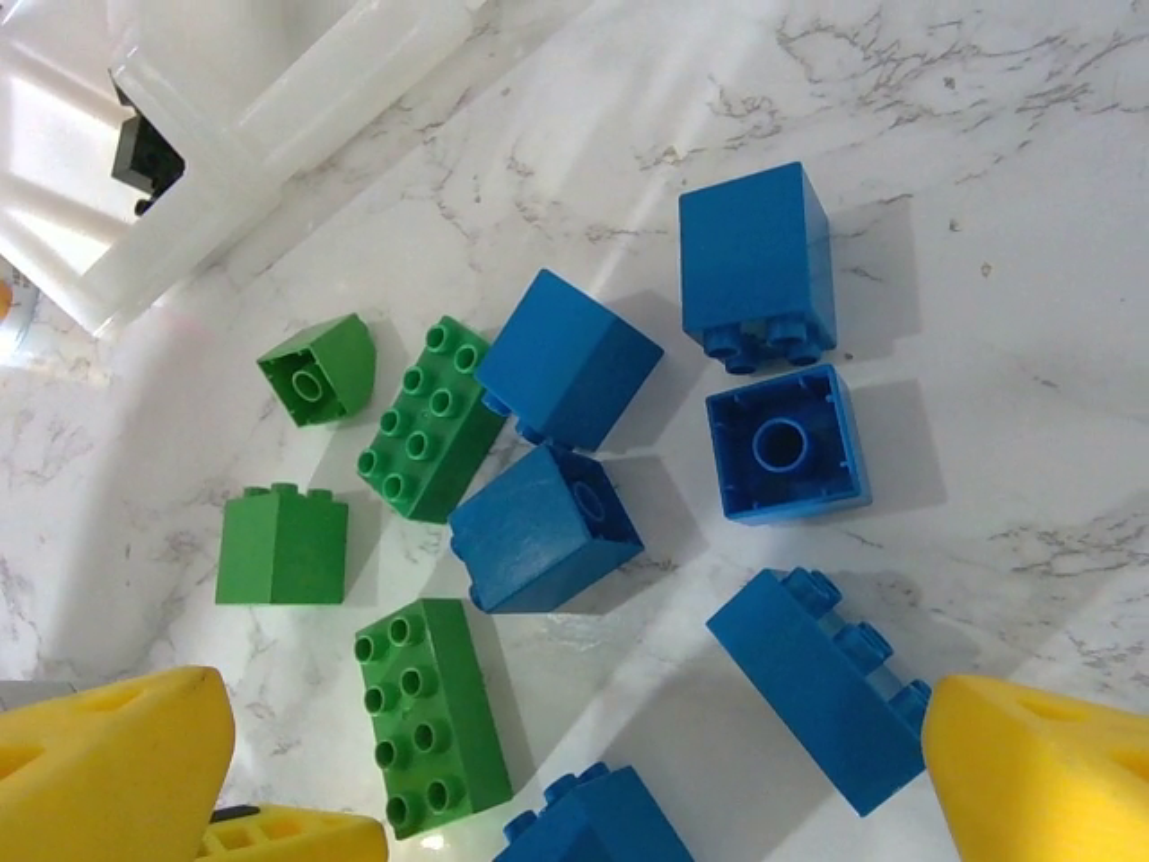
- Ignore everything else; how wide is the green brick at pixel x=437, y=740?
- 3.6 cm
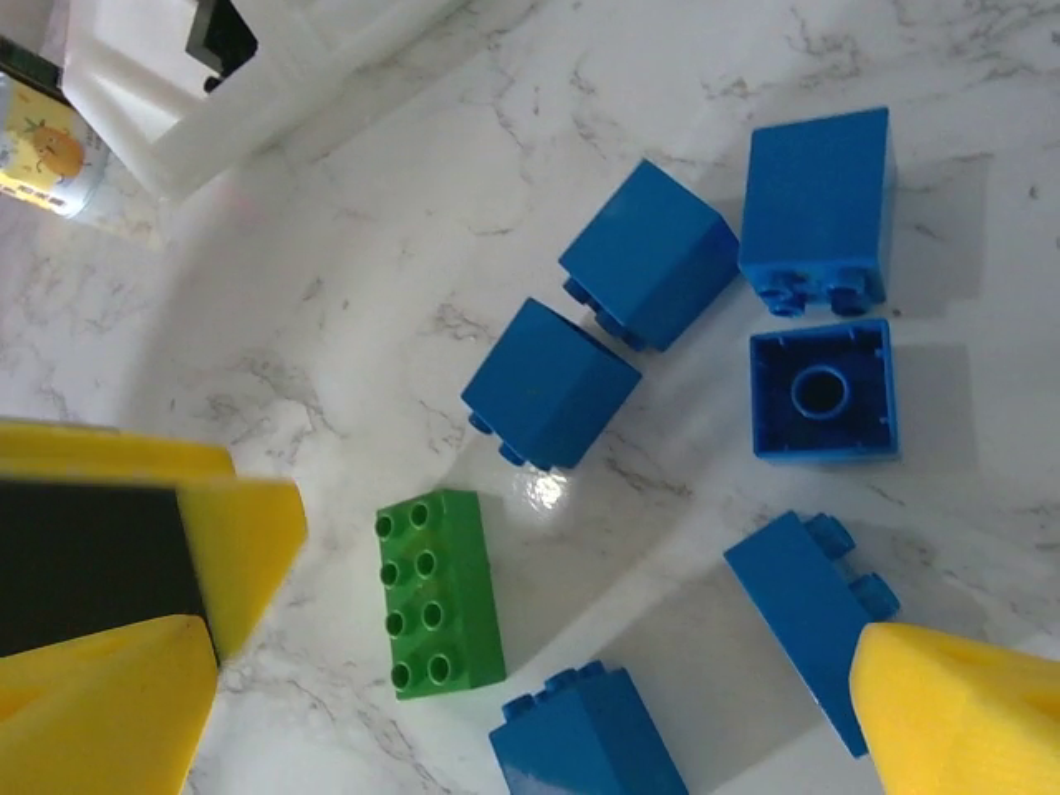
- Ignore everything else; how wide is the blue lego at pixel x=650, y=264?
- 4.1 cm
